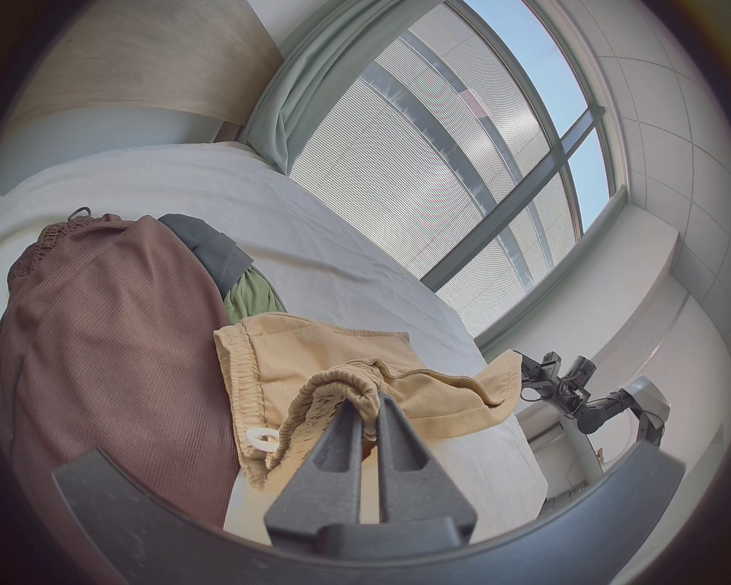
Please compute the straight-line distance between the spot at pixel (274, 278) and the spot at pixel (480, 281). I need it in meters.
1.68
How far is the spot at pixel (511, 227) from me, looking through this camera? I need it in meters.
1.29
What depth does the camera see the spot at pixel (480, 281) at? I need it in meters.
1.55
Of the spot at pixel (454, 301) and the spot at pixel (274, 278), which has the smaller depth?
spot at pixel (274, 278)
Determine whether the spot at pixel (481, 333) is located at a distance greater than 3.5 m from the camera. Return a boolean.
false
